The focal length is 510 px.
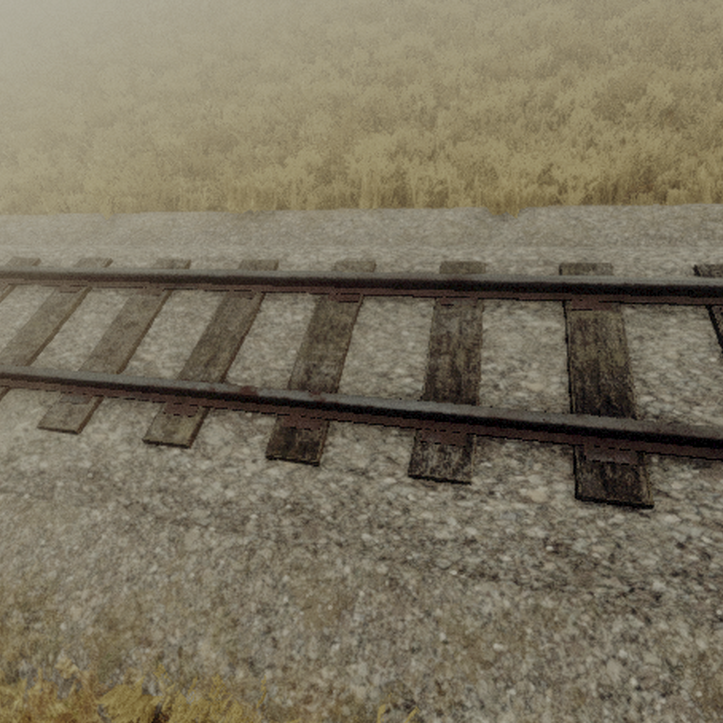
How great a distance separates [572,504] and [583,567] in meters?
0.40

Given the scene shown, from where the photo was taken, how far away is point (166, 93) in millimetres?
11240

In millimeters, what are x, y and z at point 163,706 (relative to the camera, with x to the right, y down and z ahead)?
(-1217, 2118, 2861)

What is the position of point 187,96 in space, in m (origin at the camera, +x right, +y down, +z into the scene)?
(-4.06, -6.05, 11.85)

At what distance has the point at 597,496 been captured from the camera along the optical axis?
335cm

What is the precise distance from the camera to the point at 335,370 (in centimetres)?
434

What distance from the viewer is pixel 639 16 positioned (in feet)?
34.6

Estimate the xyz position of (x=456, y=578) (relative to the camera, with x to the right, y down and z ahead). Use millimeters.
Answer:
(591, 1395, 3229)

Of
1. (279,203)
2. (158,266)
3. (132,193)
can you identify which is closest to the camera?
(158,266)

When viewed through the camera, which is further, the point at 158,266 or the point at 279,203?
the point at 279,203

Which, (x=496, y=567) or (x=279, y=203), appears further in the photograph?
(x=279, y=203)

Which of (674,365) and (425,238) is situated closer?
(674,365)

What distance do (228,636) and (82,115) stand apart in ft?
36.3

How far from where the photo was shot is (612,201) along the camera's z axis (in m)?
6.65

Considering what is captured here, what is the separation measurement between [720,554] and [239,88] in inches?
453

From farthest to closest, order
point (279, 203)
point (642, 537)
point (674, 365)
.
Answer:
point (279, 203)
point (674, 365)
point (642, 537)

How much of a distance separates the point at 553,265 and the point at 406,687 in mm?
3917

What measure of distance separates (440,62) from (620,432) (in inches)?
365

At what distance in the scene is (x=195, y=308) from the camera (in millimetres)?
5229

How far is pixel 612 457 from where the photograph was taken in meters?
3.53

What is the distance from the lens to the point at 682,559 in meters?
3.12

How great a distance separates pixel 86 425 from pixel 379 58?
9707 mm

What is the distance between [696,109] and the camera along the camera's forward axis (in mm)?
8067
